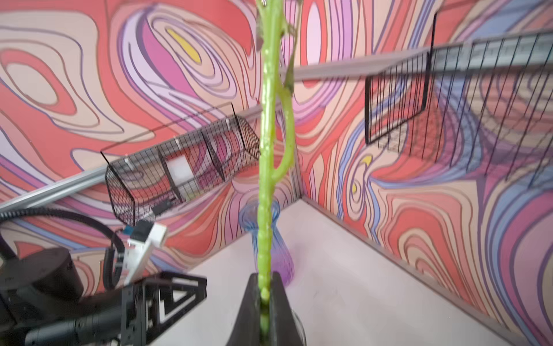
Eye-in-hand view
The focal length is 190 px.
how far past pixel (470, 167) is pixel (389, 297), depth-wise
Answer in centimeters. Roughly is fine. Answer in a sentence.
From the camera, pixel (389, 297) is more distant than pixel (470, 167) by 11 cm.

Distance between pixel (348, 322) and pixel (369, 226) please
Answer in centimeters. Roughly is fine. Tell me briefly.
Pixel (348, 322) and pixel (369, 226) are 27 cm apart.

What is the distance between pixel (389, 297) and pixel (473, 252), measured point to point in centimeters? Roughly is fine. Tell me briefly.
The straight-line distance between pixel (389, 297) and pixel (473, 252) is 19 cm.

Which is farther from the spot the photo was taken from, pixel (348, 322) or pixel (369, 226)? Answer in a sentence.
Measured from the camera, the farther of pixel (348, 322) and pixel (369, 226) is pixel (369, 226).

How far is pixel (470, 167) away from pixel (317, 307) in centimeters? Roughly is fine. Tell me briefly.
The straight-line distance between pixel (470, 167) and pixel (317, 307) is 41 cm.

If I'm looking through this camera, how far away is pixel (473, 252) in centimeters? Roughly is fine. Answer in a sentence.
Relative to the camera, pixel (473, 252) sits at a depth of 38 cm.

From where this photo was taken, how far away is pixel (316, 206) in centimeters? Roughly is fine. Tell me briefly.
The camera's distance to pixel (316, 206) comes out to 78 cm.

